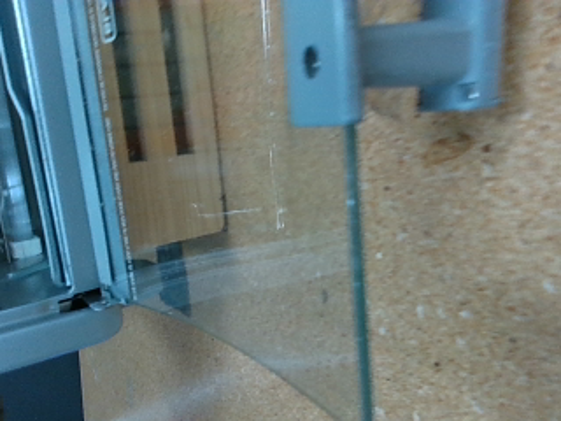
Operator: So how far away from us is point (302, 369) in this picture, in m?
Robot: 0.151
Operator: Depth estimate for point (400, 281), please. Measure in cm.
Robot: 19.5
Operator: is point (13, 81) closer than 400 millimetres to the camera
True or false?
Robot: True
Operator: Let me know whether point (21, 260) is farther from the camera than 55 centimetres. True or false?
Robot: False
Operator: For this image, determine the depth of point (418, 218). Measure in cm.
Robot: 18.2
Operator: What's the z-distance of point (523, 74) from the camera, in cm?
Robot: 14.2
